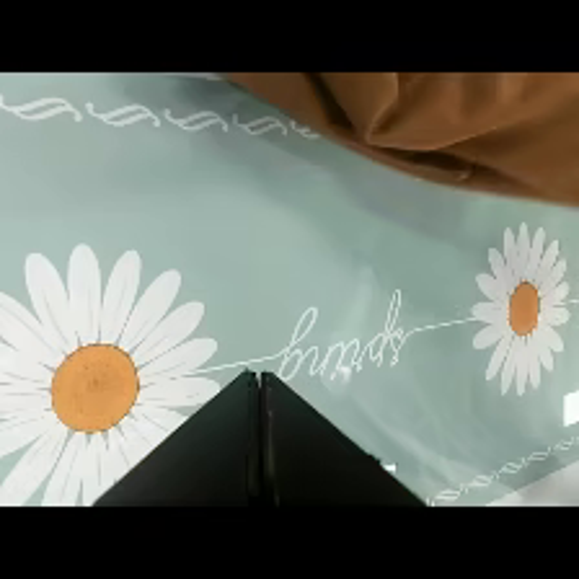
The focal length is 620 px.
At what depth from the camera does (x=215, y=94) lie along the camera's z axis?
0.282 metres

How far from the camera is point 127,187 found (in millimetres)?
261

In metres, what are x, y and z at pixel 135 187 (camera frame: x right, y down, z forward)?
(-0.057, -0.048, 0.263)

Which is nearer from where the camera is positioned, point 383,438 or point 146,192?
point 146,192

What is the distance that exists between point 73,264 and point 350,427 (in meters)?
0.178

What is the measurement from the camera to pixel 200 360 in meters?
0.286

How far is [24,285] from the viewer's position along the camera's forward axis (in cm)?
23.9

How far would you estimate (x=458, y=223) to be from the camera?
389 millimetres

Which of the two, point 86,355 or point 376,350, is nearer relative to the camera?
point 86,355

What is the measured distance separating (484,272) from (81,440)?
27.7 centimetres

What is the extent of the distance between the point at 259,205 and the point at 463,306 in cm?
16.8

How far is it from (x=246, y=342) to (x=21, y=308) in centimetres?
10.6

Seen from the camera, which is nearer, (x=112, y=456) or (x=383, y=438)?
(x=112, y=456)

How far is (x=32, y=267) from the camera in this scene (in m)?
0.240

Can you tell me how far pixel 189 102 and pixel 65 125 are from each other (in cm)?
5.8

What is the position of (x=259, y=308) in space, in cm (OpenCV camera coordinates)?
(-0.5, 0.5, 30.4)

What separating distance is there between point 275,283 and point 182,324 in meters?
0.055

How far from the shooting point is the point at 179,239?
27.6cm

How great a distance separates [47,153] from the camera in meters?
0.241

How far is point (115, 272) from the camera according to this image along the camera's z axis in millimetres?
259

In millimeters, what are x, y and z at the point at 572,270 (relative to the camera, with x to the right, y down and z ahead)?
(229, -22, 470)
